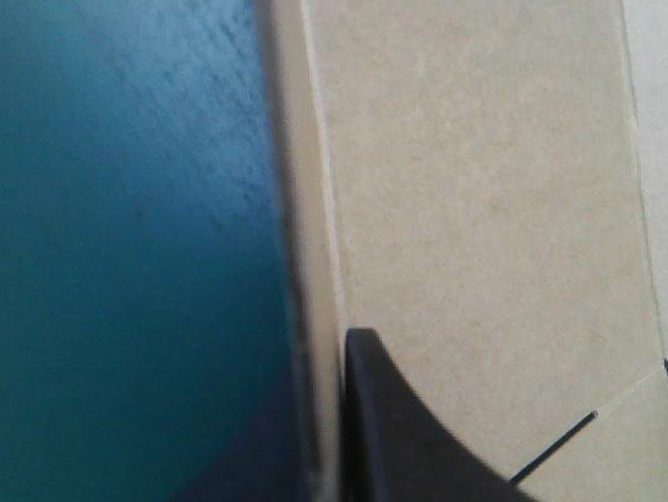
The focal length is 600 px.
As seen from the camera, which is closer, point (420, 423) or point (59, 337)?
point (420, 423)

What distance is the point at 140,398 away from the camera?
0.264 m

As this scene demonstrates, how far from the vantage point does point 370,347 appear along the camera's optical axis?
0.109 m

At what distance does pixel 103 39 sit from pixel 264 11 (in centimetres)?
6.9

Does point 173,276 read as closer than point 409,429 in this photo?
No

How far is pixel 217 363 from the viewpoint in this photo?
10.45 inches

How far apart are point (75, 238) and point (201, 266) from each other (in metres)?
0.053

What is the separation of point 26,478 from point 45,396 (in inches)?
1.40

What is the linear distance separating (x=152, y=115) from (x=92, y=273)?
0.072m

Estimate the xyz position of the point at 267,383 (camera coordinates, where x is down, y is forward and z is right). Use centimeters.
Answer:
(5.8, 26.7, -2.9)

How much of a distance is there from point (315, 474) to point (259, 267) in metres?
0.191

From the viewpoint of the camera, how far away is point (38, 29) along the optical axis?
0.812 ft

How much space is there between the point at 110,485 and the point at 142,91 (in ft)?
0.552

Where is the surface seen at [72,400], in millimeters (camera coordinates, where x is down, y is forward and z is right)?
(63, 262, -110)

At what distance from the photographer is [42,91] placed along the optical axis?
25.0 centimetres

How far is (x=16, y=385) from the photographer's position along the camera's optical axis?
0.259 m

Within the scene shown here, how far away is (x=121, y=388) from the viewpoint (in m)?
0.263

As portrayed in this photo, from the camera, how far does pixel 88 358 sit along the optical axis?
261 millimetres

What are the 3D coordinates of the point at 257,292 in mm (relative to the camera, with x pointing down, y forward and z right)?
(18, 264, -33)

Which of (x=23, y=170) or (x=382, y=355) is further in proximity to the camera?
(x=23, y=170)

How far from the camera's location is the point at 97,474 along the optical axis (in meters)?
0.265
